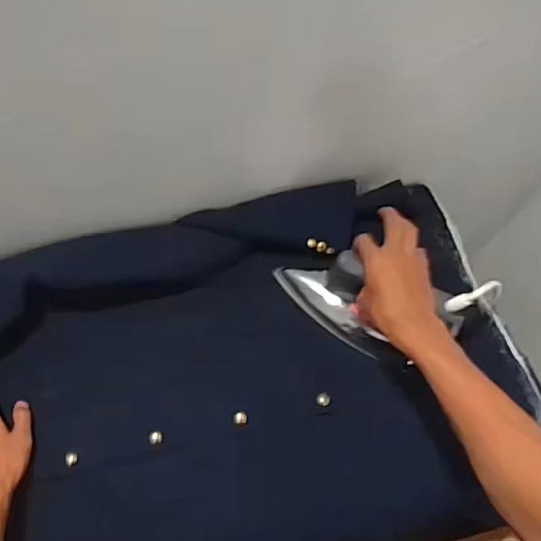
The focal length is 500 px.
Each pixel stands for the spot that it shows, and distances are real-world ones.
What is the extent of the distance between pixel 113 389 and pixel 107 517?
169 millimetres

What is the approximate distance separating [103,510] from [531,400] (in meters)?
0.557

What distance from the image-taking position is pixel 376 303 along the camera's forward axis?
0.548m

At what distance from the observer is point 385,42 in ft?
1.846

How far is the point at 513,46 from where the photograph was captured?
0.807m

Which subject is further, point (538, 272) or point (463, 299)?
point (538, 272)

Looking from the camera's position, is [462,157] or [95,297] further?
[462,157]

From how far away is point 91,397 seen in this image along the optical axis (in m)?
0.624

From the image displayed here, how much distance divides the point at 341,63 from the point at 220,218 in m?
0.239

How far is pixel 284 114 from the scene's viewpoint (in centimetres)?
60.8

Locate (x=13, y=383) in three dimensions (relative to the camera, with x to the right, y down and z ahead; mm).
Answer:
(-331, 144, 579)

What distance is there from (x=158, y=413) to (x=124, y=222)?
268 millimetres

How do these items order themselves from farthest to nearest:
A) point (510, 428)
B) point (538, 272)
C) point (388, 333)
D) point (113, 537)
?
point (538, 272) → point (113, 537) → point (388, 333) → point (510, 428)

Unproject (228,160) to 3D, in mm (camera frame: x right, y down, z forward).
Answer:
(-59, -132, 640)

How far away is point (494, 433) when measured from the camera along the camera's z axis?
1.384 ft

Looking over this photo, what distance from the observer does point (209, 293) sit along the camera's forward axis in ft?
2.304

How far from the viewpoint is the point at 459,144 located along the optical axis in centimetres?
86.0

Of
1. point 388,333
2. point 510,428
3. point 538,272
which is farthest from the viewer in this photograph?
point 538,272

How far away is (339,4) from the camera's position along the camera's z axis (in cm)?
53.0

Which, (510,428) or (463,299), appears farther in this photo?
(463,299)

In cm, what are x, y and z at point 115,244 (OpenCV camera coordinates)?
(-21.7, -3.3, 66.6)

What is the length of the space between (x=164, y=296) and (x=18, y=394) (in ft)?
0.764

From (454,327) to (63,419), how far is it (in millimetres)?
486
